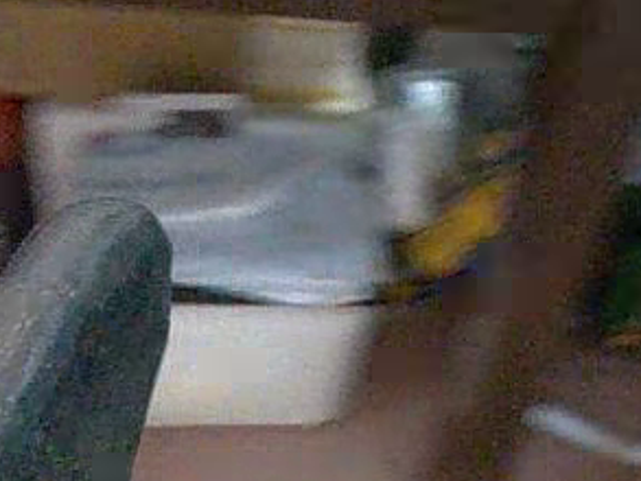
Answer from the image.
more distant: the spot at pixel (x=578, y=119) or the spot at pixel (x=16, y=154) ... spot at pixel (x=16, y=154)
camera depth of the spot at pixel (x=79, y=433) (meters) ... 0.074
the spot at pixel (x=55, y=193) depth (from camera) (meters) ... 1.049
